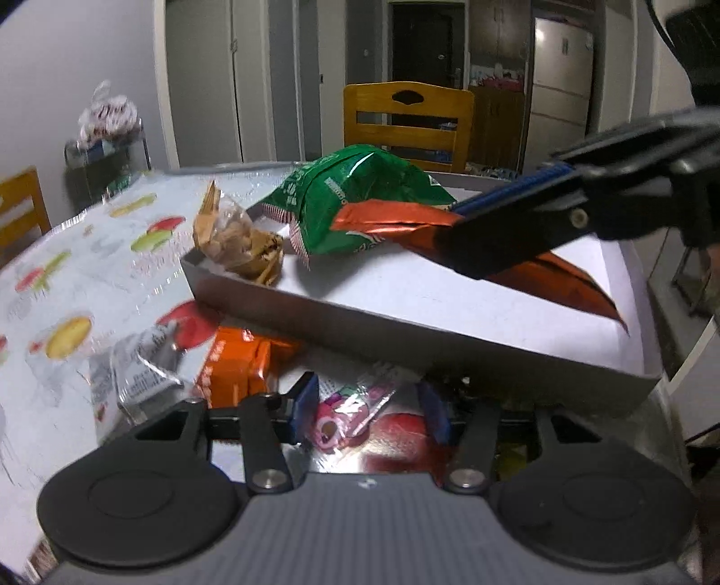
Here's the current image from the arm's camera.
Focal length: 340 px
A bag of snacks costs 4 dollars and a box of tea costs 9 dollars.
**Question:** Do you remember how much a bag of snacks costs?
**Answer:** A bag of snacks costs 4 dollars.

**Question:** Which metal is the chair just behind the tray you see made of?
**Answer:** Wood

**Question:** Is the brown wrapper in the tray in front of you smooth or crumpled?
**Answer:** Crumpled

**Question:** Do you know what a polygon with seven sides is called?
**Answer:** A heptagon

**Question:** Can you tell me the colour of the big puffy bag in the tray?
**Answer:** The big puffy bag is green.

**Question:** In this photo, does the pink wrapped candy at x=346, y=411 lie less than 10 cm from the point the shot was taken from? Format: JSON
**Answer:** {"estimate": false}

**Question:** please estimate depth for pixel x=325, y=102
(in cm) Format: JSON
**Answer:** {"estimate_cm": 292.7}

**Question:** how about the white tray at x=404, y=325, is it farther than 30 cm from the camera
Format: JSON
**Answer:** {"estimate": false}

